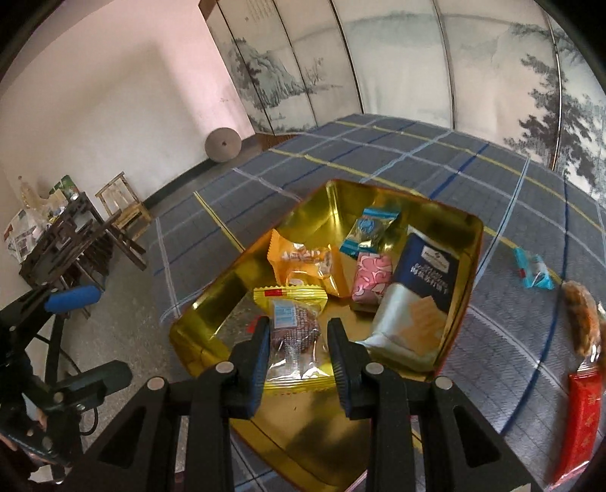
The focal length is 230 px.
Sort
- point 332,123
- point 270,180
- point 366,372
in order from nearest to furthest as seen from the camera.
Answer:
point 366,372 → point 270,180 → point 332,123

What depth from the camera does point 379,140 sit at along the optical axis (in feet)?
1.374

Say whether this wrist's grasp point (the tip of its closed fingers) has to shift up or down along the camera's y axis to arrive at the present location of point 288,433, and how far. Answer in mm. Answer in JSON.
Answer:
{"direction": "down", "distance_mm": 86}

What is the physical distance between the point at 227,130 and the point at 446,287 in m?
2.997

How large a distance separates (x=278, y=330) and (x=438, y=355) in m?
0.110

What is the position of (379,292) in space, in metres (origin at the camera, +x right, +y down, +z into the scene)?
(0.061, 0.023, 0.169)

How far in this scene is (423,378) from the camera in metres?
0.132

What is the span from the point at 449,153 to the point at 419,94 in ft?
2.372

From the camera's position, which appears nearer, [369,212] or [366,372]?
[366,372]

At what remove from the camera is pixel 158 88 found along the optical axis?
1746mm

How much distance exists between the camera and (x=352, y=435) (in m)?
0.122

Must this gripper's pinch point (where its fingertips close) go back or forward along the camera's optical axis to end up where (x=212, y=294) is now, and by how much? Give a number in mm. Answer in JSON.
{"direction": "forward", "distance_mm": 58}

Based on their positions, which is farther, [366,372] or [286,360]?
[286,360]

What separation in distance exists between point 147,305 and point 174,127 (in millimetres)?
2154

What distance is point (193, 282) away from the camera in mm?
271

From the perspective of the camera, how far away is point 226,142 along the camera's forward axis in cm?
252.1

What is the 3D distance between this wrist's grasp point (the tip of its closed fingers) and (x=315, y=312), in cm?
1.2

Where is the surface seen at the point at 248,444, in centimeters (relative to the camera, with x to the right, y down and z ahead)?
(-2.7, 9.8, 9.4)

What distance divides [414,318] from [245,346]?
4.51 inches

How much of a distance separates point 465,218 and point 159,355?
1.317m

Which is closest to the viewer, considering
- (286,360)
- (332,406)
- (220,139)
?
(286,360)

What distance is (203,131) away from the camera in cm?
240.9

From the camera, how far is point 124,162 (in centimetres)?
200.7

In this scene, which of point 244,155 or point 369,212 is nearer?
point 369,212

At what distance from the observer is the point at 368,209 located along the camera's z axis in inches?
9.67

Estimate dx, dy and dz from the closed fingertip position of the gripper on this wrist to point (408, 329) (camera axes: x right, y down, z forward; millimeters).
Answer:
(73, 9, 10)

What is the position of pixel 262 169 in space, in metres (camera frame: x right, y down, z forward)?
(-0.076, -0.194, 0.457)
